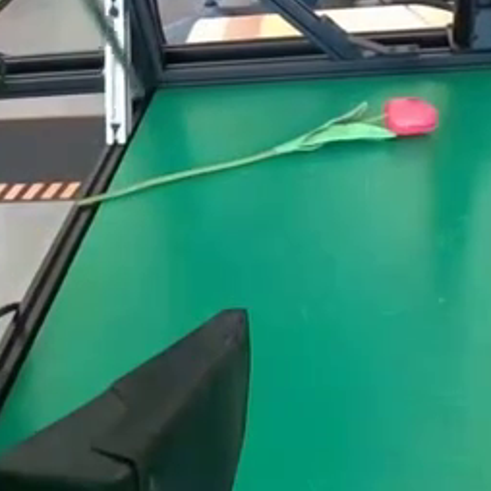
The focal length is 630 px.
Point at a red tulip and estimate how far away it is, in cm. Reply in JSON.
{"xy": [412, 116], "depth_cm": 57.4}
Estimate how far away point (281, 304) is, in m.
0.44
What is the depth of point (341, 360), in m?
0.40
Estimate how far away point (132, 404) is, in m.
0.07
